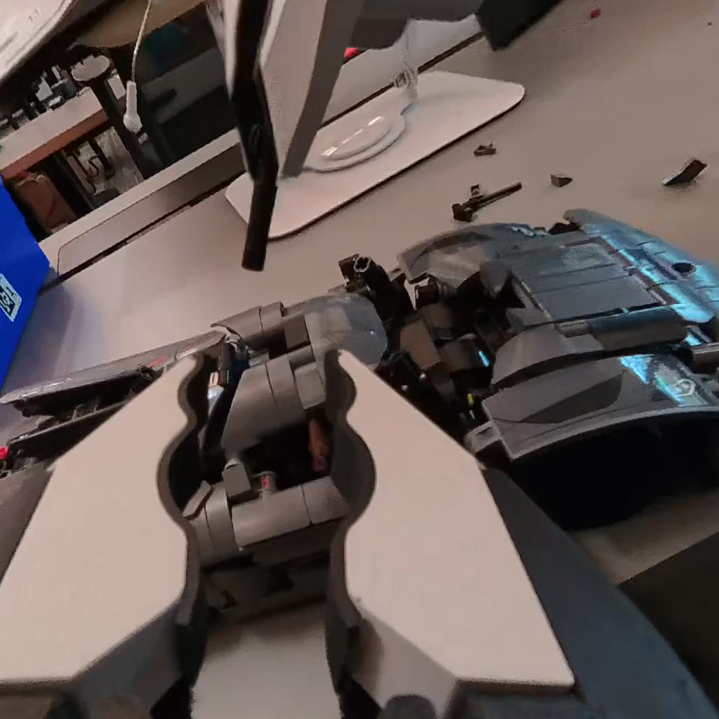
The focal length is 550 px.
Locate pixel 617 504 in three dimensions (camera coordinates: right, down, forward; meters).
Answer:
(0.076, 0.046, 0.180)

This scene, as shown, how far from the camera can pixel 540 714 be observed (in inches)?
2.34

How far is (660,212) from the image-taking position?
0.977 feet

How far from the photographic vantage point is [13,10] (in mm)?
326

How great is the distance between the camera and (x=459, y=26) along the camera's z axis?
0.648 meters

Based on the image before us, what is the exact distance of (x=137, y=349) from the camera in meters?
0.366

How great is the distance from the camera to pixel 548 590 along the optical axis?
7.5cm

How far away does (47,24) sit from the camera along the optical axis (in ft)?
1.048

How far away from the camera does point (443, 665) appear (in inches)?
2.46

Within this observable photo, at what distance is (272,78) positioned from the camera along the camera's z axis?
142mm

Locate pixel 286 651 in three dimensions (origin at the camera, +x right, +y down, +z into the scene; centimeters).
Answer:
(-2.6, 10.1, 17.7)

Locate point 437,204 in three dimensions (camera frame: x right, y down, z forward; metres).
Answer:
(0.044, -0.095, 0.375)
